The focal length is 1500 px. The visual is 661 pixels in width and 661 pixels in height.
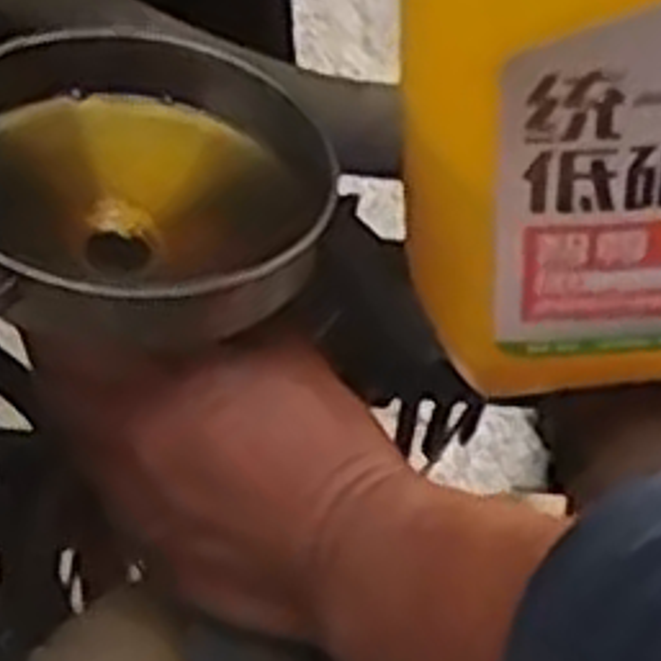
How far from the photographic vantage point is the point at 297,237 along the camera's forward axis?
1.543ft

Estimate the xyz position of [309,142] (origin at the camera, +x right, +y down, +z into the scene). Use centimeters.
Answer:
(-0.7, -6.4, 50.5)

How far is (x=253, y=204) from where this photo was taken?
1.621ft

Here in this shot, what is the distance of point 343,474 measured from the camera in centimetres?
49.4

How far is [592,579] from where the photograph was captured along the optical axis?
35.4cm

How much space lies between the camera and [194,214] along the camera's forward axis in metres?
0.505

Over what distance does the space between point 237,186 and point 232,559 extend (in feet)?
0.407

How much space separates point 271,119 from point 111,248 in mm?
72

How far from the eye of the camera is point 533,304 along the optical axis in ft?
1.671

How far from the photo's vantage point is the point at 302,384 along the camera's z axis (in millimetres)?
499

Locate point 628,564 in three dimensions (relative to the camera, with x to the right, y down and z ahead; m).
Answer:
(0.066, 0.052, 0.345)

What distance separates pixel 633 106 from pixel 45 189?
221 millimetres

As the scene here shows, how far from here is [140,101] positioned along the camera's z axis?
1.792 ft

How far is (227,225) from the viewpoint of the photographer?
488 mm

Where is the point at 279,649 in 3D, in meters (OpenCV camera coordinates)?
(-0.018, 0.106, 0.513)
